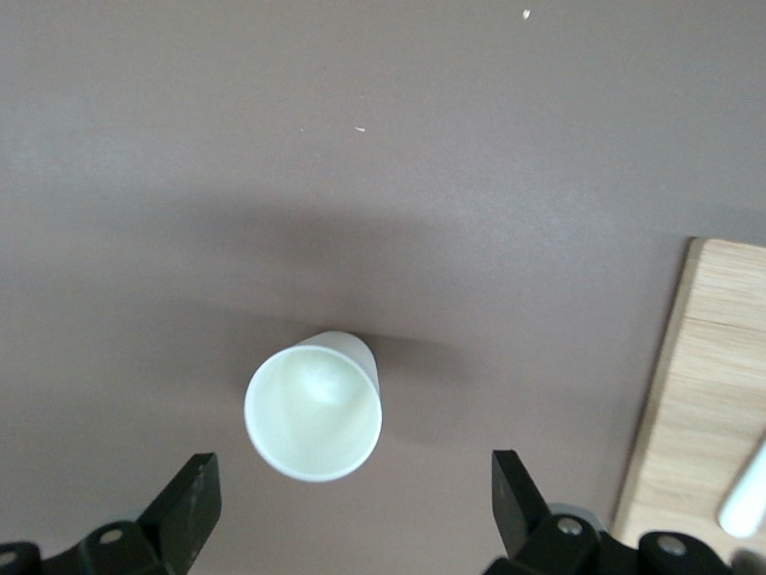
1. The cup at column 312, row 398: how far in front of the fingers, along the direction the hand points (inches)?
That'd be 6.2 in.
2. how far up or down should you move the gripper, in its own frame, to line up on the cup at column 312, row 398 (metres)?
The up/down offset of the cup at column 312, row 398 from the tool axis, in the gripper frame, is 0.035 m down.
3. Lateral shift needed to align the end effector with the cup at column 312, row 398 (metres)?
For the cup at column 312, row 398: 0.039 m to the left.
